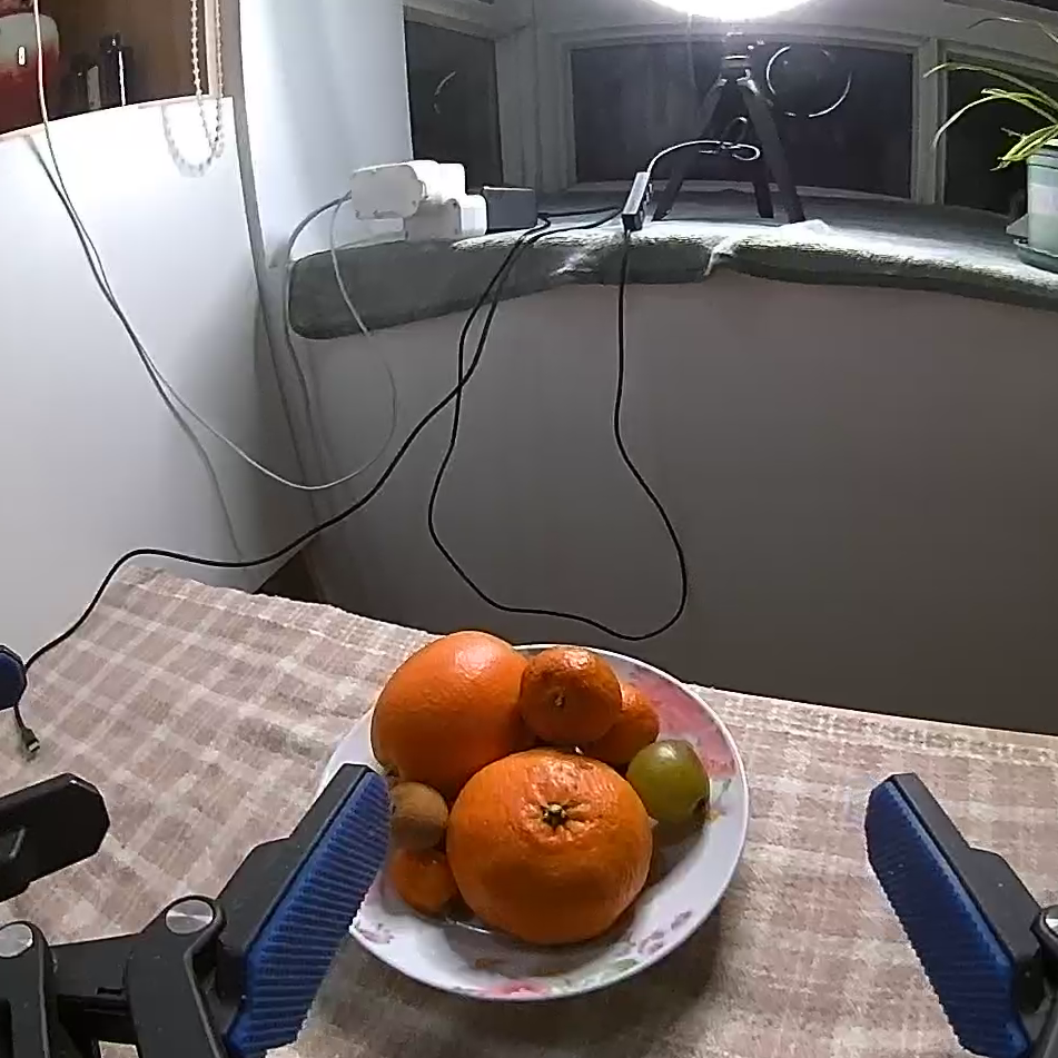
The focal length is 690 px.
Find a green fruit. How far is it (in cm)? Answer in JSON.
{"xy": [671, 782], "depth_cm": 25.3}
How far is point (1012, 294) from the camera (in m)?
0.412
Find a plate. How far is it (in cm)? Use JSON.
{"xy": [461, 958], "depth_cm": 21.3}
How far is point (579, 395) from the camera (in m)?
0.568
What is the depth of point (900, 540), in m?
0.556
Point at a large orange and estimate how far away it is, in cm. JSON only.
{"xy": [547, 832], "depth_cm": 21.6}
